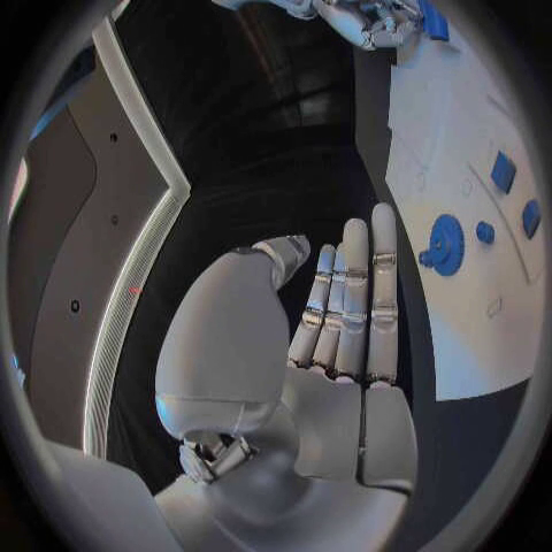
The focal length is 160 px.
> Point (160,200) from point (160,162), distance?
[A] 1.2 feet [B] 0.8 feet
[A] 1.2 feet
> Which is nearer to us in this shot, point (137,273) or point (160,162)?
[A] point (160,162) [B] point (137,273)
[B] point (137,273)
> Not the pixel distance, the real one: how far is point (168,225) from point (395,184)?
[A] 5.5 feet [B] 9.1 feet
[A] 5.5 feet
